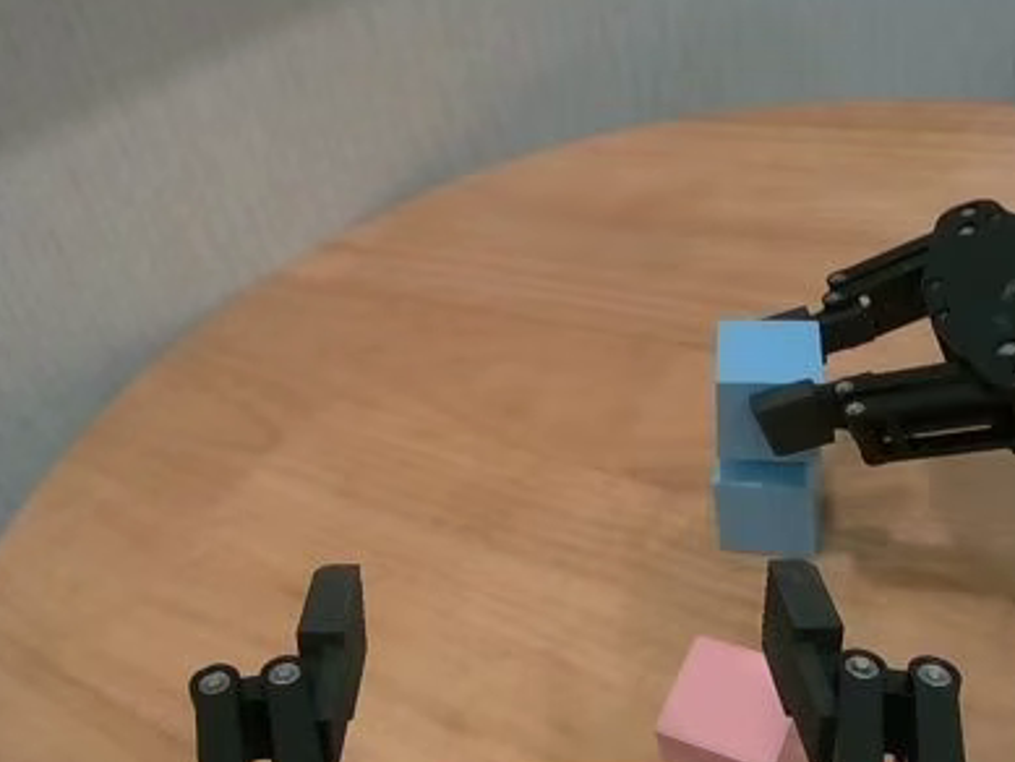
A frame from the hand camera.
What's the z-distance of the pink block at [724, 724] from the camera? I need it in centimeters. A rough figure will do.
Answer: 24
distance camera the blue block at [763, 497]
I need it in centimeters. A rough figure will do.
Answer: 31
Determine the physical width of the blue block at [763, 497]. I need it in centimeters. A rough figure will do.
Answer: 3
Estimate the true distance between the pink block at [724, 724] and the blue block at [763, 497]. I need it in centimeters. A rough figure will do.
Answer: 8
